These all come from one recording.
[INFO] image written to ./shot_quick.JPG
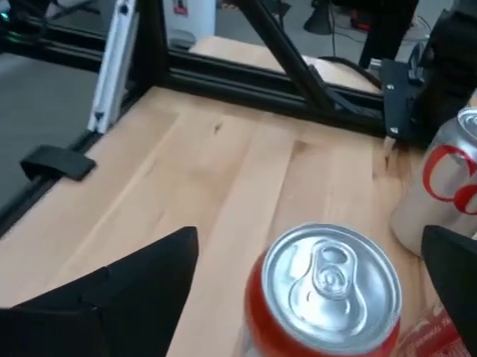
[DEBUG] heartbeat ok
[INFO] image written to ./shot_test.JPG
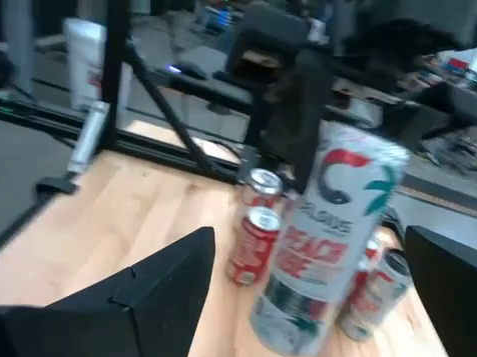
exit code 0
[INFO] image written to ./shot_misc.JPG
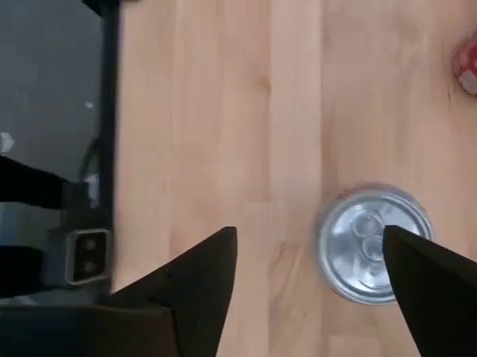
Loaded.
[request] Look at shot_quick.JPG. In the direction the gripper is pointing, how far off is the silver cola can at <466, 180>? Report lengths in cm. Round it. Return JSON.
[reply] {"result_cm": 11}
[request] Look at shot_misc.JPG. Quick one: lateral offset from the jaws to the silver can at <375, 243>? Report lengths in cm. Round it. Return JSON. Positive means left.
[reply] {"left_cm": -3}
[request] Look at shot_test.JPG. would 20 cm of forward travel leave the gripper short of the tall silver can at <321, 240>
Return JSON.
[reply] {"result": false}
